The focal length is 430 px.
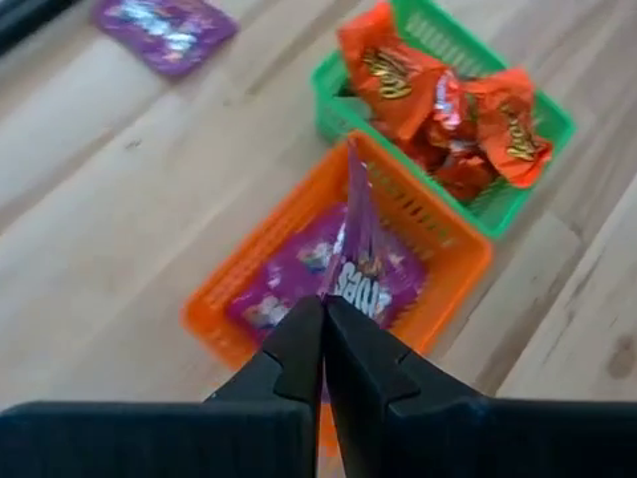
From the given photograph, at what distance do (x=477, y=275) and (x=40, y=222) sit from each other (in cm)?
27.0

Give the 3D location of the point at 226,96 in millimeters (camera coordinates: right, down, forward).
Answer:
(-68, -104, 310)

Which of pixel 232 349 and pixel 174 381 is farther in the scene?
pixel 174 381

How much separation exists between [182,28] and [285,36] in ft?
0.257

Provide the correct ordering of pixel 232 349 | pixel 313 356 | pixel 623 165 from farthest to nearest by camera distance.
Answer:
pixel 623 165 > pixel 232 349 > pixel 313 356

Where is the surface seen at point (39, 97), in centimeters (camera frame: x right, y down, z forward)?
(-19.0, -9.6, 27.8)

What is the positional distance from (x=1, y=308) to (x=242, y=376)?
253 millimetres

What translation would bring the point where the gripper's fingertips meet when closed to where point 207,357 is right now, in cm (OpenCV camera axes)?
(-7.1, 5.4, 15.4)

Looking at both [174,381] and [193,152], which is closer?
[174,381]

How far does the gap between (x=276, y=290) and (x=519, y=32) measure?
1.043ft

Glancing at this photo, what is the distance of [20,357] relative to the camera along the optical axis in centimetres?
23.9

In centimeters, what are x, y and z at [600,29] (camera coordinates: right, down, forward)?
(25.7, -19.1, 41.1)

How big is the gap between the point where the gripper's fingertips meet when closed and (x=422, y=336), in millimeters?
151

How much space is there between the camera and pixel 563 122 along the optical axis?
0.986 feet

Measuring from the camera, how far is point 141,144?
287mm

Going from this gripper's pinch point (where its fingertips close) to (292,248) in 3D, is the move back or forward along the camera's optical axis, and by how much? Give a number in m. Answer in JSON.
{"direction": "forward", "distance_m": 0.161}

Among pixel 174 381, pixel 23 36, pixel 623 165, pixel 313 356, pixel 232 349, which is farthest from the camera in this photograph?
pixel 623 165

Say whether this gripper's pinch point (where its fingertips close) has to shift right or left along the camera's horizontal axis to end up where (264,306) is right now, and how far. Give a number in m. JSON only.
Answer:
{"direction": "left", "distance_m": 0.036}

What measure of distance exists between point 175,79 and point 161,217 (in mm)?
104

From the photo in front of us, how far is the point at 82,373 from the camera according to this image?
0.245m

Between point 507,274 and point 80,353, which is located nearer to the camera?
point 80,353

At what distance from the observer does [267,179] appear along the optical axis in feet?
0.990

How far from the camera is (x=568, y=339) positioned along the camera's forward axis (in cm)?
32.5

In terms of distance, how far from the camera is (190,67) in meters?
0.305

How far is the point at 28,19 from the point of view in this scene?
281 millimetres

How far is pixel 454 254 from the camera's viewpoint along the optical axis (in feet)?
0.909

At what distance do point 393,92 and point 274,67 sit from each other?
101 mm
